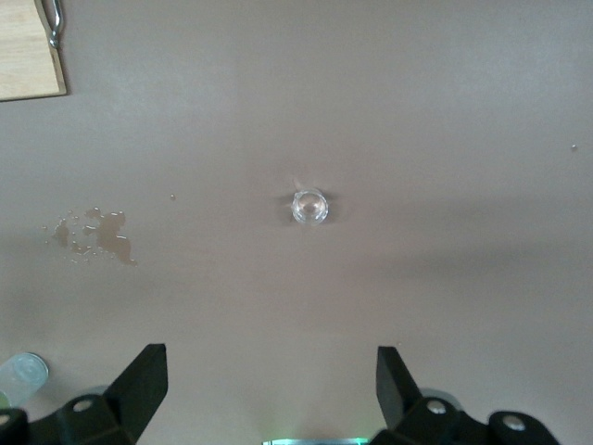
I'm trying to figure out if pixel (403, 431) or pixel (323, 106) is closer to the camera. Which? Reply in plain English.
Looks like pixel (403, 431).
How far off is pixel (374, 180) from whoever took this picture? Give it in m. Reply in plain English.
It's roughly 0.535 m from the lens.
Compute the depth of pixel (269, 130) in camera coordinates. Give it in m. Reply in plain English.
Around 0.522 m.
